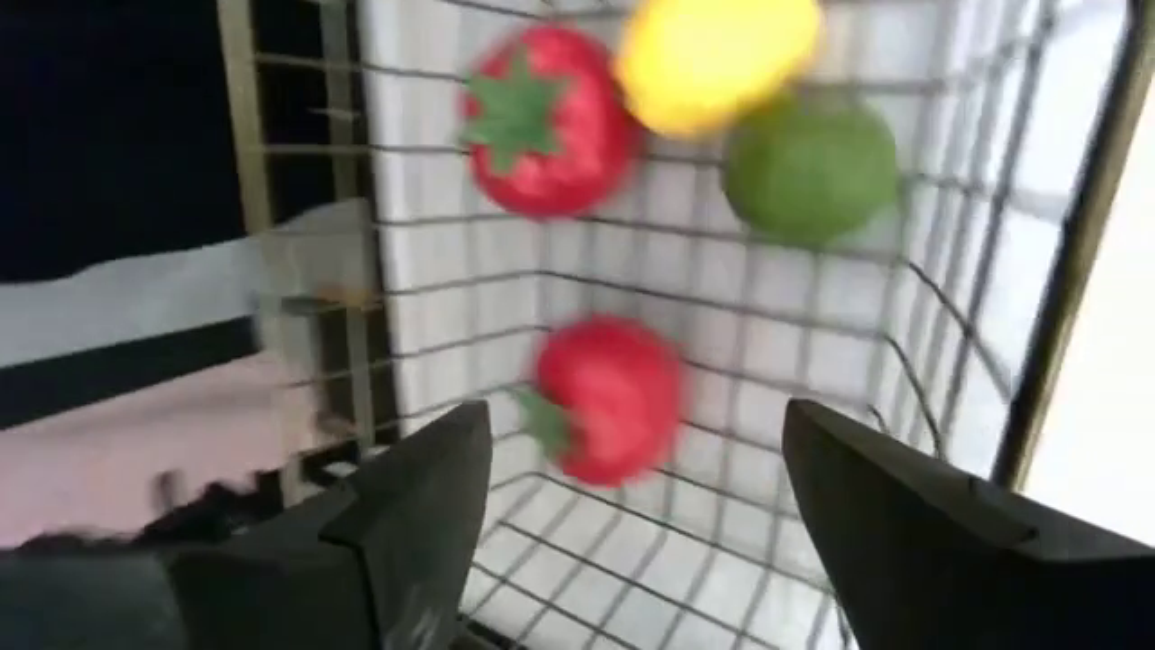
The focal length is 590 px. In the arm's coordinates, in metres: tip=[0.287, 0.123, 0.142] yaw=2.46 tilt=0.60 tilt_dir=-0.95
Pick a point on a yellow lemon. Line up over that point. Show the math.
Yellow lemon: at (711, 53)
Going straight down, the gripper lands at: (820, 312)
Error right in the image ≈ -0.027 m
Error up in the image ≈ 0.087 m
Image right, in the arm's axes = (cos(yaw), sin(yaw)) = (cos(2.46), sin(2.46)) = (-0.777, 0.630)
Image up, in the arm's axes = (-sin(yaw), cos(yaw)) = (-0.630, -0.777)
Move = error right × image right + error up × image up = -0.027 × (-0.777, 0.630) + 0.087 × (-0.630, -0.777) = (-0.034, -0.085) m
New position = tip + move = (0.287, 0.123) + (-0.034, -0.085) = (0.253, 0.038) m
Distance to move = √((-0.034)² + (-0.085)²) = 0.092 m
Lined up already (within 0.02 m)? 0.092 ≥ 0.02, so no
